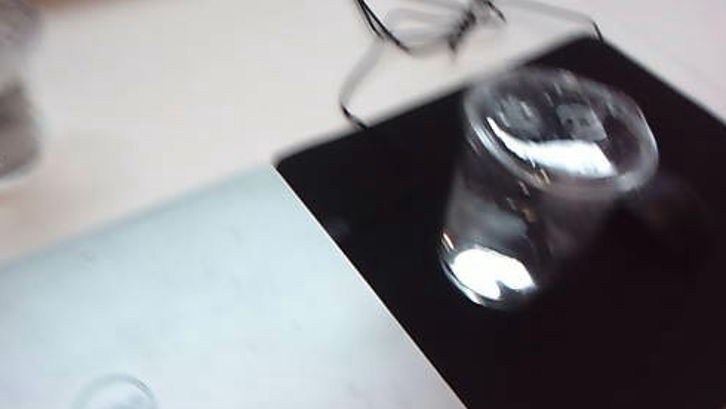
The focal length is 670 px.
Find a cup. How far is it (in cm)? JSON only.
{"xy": [559, 145], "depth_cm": 33.9}
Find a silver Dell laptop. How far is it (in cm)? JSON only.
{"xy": [6, 402], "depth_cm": 33.9}
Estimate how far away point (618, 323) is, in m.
0.42
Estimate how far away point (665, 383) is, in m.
0.39
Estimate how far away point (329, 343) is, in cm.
37.6
